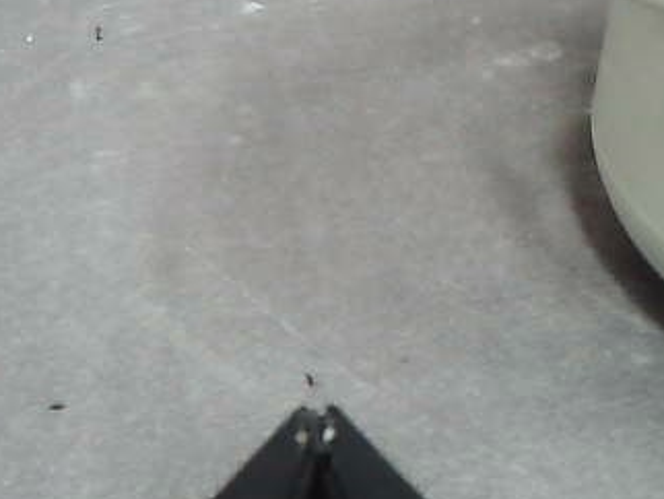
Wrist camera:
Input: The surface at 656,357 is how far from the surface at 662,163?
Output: 2.3 inches
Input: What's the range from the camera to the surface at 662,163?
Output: 9.6 inches
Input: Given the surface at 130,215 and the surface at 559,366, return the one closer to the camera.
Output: The surface at 559,366
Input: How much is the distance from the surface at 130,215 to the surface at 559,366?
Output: 6.3 inches
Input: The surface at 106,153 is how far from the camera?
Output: 14.6 inches
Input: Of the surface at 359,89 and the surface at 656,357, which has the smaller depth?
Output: The surface at 656,357
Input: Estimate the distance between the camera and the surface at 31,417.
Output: 10.3 inches
